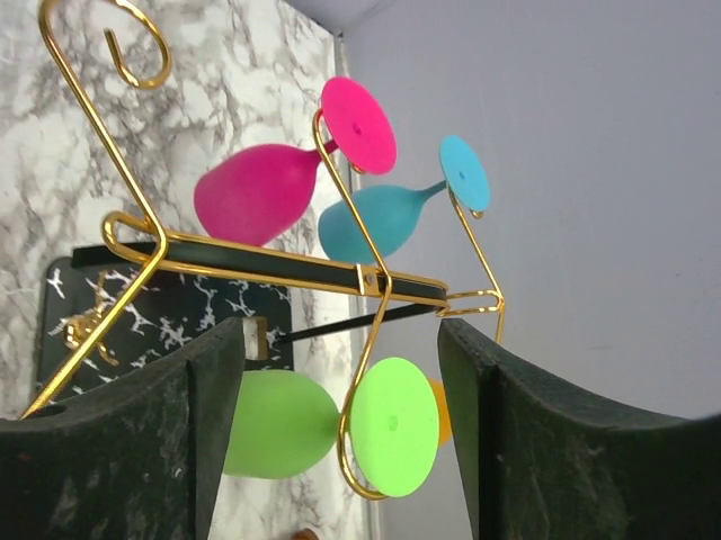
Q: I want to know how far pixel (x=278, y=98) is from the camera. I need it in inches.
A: around 26.2in
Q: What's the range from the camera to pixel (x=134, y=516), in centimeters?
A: around 7.5cm
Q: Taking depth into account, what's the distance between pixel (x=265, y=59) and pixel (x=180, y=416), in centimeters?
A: around 68.1cm
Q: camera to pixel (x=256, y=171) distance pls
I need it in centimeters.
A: around 35.0cm
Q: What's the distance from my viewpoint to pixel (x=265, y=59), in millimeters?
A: around 666mm
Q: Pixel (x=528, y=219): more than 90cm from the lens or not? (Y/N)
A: N
